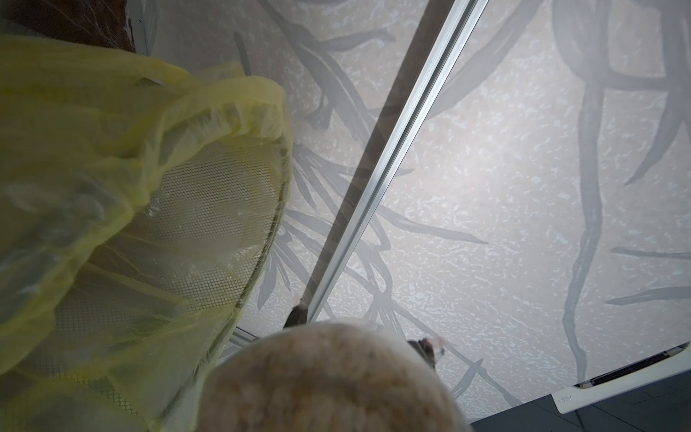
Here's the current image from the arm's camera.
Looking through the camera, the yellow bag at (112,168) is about 70mm away.
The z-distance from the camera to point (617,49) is 247mm.
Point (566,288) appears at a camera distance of 403mm.
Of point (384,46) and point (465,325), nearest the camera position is point (384,46).
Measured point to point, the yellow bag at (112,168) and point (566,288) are 565mm apart.
